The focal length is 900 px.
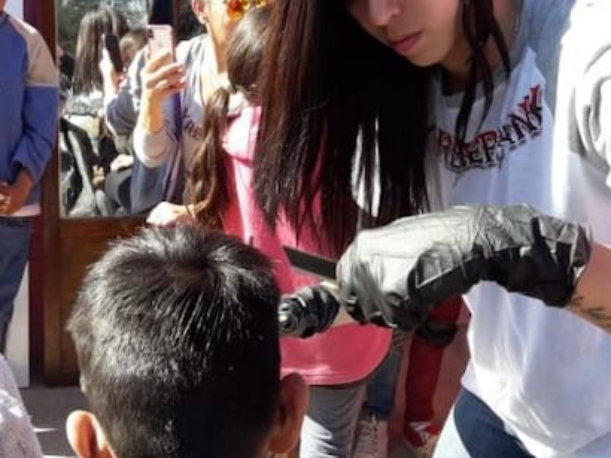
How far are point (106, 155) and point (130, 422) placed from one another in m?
2.47

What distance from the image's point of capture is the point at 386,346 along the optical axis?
7.73ft

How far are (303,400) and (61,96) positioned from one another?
241 cm

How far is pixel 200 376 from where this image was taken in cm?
111

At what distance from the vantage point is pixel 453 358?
4198mm

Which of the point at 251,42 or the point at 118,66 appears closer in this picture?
the point at 251,42

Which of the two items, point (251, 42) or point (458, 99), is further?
point (251, 42)

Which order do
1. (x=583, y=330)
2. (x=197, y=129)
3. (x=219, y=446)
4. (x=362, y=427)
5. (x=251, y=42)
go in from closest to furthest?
(x=219, y=446) < (x=583, y=330) < (x=251, y=42) < (x=197, y=129) < (x=362, y=427)

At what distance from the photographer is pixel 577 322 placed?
1.37 m

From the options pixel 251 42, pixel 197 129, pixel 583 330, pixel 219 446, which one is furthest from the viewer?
pixel 197 129

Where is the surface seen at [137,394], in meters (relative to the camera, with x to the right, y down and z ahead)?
(-0.21, 0.20, 1.11)

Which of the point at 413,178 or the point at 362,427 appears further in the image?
the point at 362,427

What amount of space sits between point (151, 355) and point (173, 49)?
1.78m

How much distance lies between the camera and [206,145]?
2.29 m

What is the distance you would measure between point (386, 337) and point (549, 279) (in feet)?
4.58

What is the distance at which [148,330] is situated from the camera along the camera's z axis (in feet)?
3.67

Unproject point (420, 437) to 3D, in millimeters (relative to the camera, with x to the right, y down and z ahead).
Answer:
(411, 749, 3359)

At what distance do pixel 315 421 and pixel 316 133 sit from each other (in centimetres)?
102

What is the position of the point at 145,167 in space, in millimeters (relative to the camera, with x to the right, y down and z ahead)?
(-535, -204, 2967)

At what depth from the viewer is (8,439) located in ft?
4.14

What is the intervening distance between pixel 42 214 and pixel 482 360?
2330 millimetres

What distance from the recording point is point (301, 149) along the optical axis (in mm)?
1499

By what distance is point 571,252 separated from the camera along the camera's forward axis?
3.14ft
